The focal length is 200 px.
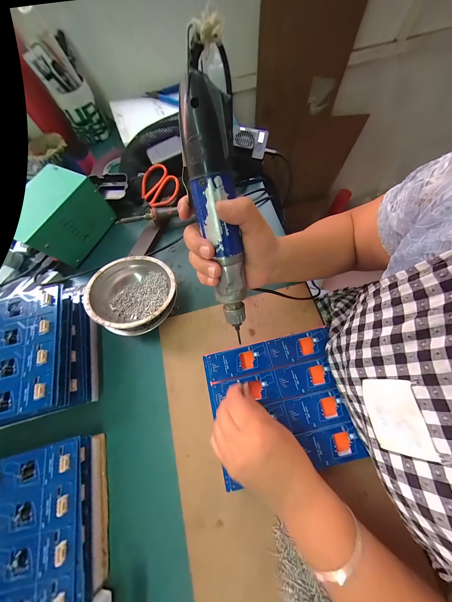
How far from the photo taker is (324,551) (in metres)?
0.161

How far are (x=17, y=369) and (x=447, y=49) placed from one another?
1022 mm

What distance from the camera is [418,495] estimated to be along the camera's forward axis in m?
0.150

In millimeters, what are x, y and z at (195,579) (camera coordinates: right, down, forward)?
(-35, 318, 222)

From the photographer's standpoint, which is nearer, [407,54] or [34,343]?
[34,343]

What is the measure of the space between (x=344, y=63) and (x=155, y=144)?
487 mm

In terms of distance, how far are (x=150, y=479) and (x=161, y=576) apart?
0.294 ft

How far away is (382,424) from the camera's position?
0.174 m

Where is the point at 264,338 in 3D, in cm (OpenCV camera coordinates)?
(6.2, 6.1, 31.6)

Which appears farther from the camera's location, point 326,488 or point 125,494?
point 125,494

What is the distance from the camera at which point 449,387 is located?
0.145 m

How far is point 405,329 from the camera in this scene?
0.168m

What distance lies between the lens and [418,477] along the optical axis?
15.2 centimetres

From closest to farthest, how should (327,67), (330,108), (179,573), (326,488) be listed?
1. (326,488)
2. (179,573)
3. (327,67)
4. (330,108)

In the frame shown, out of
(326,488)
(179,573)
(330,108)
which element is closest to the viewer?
(326,488)

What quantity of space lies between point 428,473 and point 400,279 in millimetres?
156

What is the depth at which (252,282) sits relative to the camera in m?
0.229

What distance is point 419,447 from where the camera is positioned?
0.154m

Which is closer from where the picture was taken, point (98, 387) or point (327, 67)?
point (98, 387)

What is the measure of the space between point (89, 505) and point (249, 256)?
36.0 centimetres

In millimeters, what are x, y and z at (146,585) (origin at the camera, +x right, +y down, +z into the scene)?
(-91, 328, 225)

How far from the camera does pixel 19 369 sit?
24.9cm

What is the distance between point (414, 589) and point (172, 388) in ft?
0.955
